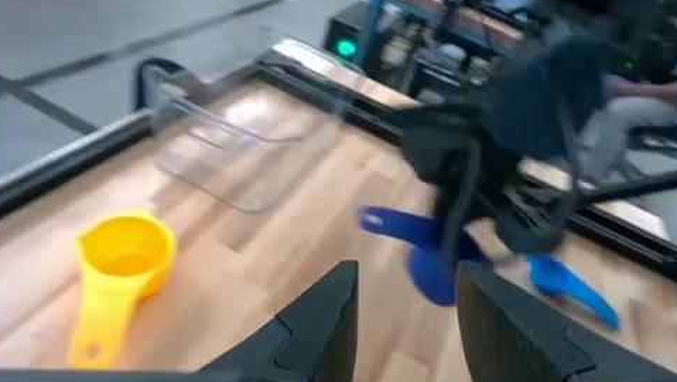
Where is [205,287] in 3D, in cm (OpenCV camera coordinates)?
(-12.0, 8.8, 42.4)

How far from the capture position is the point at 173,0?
3.02 meters

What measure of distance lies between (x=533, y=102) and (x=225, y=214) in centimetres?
34.4

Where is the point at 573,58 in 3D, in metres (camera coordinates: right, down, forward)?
(0.132, -0.074, 0.248)

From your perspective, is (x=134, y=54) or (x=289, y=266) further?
(x=134, y=54)

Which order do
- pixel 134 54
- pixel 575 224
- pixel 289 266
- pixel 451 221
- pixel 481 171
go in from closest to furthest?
pixel 481 171 < pixel 451 221 < pixel 289 266 < pixel 575 224 < pixel 134 54

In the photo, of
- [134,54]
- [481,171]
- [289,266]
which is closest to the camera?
[481,171]

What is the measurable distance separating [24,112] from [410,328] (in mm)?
1937

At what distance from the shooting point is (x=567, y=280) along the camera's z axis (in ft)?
1.76

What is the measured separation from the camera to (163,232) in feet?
1.34

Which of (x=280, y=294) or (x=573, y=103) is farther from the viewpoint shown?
(x=280, y=294)

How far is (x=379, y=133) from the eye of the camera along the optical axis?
0.72 meters

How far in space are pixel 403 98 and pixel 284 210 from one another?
41.0 centimetres

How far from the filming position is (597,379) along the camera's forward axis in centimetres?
5.4

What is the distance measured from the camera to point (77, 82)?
2.08m

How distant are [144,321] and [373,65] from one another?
6.389 ft

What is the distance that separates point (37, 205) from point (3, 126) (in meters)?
1.62

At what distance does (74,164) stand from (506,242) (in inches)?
16.71

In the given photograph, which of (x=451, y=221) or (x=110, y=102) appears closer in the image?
(x=451, y=221)

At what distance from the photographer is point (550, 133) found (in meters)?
0.27

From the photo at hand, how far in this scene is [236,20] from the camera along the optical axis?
3.08 meters

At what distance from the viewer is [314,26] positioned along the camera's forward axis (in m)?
3.39

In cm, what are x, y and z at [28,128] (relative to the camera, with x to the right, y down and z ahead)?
(-114.8, -23.3, 178.3)
